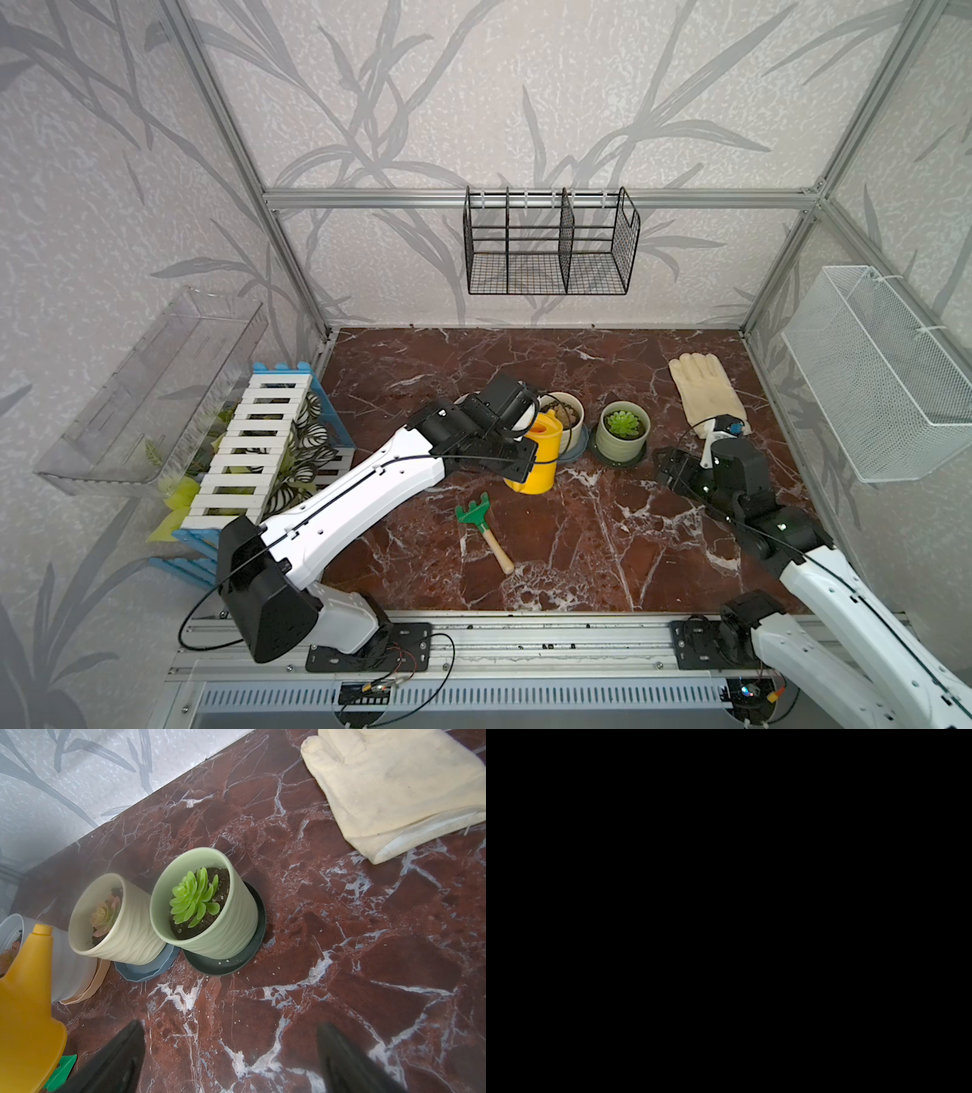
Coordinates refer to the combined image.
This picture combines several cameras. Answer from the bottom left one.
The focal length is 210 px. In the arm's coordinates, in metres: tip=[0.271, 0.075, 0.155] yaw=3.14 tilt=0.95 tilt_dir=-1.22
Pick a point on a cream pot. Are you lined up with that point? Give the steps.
Cream pot: pixel (134, 937)
Going straight down, the gripper lands at: (291, 1016)
Gap right in the picture ≈ -0.171 m
Gap up in the picture ≈ 0.084 m
Picture right, in the arm's axes = (cos(yaw), sin(yaw)) = (cos(3.14), sin(3.14)) = (-1.000, 0.002)
Picture up, in the arm's axes = (-sin(yaw), cos(yaw)) = (-0.002, -1.000)
Move = gap right × picture right + gap up × picture up = -0.171 × (-1.000, 0.002) + 0.084 × (-0.002, -1.000) = (0.171, -0.084) m
New position = tip + move = (0.271, 0.075) + (0.171, -0.084) = (0.442, -0.009) m
Distance to move = √(0.171² + (-0.084)²) = 0.191 m
Lined up (within 0.02 m)? 0.191 ≥ 0.02, so no
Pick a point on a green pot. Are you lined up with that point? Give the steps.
Green pot: pixel (229, 931)
Going straight down, the gripper lands at: (291, 1016)
Gap right in the picture ≈ -0.040 m
Gap up in the picture ≈ 0.074 m
Picture right, in the arm's axes = (cos(yaw), sin(yaw)) = (cos(3.14), sin(3.14)) = (-1.000, 0.002)
Picture up, in the arm's axes = (-sin(yaw), cos(yaw)) = (-0.002, -1.000)
Move = gap right × picture right + gap up × picture up = -0.040 × (-1.000, 0.002) + 0.074 × (-0.002, -1.000) = (0.040, -0.074) m
New position = tip + move = (0.271, 0.075) + (0.040, -0.074) = (0.311, 0.001) m
Distance to move = √(0.040² + (-0.074)²) = 0.084 m
Lined up (within 0.02 m)? 0.084 ≥ 0.02, so no
